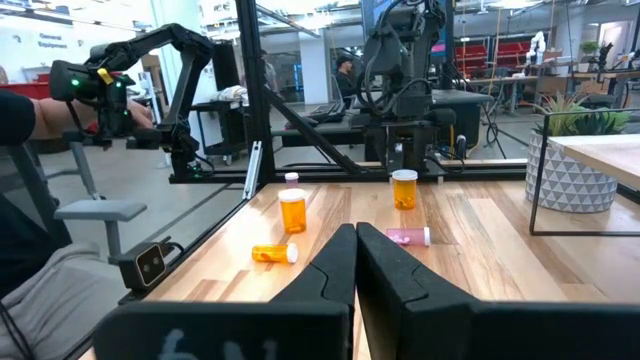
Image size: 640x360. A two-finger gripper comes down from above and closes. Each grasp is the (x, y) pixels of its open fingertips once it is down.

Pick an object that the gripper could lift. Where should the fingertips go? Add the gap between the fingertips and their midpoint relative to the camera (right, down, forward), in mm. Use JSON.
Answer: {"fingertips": [[381, 236], [438, 243]], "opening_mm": 85, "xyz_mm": [125, 90, 489]}

